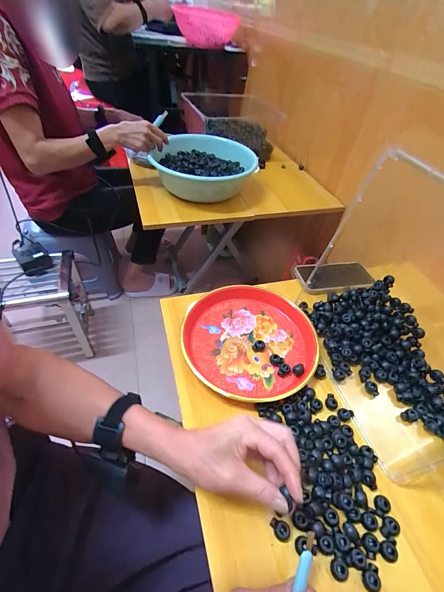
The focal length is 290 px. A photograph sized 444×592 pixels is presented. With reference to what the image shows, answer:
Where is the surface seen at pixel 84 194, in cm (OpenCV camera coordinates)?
(-37.7, -27.9, 78.0)

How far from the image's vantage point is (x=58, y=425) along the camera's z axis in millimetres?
331

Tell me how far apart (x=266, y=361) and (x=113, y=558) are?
1.038ft

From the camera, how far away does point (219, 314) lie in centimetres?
51.4

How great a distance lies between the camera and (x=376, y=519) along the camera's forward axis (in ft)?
1.06

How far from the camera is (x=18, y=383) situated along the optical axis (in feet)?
1.03

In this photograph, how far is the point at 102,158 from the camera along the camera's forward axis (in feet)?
2.23

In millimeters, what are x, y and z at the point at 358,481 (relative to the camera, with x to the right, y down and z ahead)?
(166, 225, 346)

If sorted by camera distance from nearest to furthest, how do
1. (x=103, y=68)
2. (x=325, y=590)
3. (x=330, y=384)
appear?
(x=325, y=590)
(x=330, y=384)
(x=103, y=68)

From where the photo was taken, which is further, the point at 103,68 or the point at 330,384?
the point at 103,68

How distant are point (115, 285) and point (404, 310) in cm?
93.1

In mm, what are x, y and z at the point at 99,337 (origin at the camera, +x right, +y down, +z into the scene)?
(-420, 142, 976)

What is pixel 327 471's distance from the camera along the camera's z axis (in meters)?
0.35

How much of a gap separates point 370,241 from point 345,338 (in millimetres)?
387

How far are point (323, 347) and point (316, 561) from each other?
27.4 cm

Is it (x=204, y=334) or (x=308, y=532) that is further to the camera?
(x=204, y=334)

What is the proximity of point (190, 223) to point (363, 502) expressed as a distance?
0.62m

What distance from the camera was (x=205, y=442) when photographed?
0.992 ft

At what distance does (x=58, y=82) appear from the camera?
63.5 cm

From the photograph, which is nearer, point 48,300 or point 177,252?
point 48,300

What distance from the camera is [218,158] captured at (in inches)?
31.77

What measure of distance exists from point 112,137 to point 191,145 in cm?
24.2

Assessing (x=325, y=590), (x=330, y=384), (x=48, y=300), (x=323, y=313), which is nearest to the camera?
(x=325, y=590)
